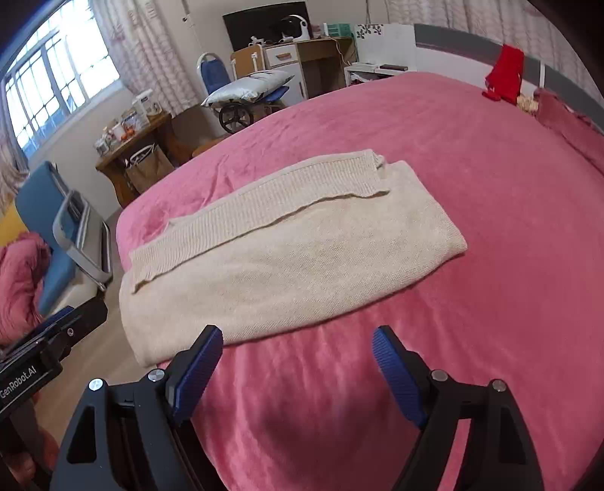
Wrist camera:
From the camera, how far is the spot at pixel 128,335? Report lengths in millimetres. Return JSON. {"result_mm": 264}
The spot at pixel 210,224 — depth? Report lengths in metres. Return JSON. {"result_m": 0.310}
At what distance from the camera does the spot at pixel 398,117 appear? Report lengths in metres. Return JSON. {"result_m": 0.483}
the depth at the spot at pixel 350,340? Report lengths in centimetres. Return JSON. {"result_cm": 22.4}
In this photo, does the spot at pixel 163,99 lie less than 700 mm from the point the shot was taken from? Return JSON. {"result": false}
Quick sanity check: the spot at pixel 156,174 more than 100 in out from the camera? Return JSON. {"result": false}
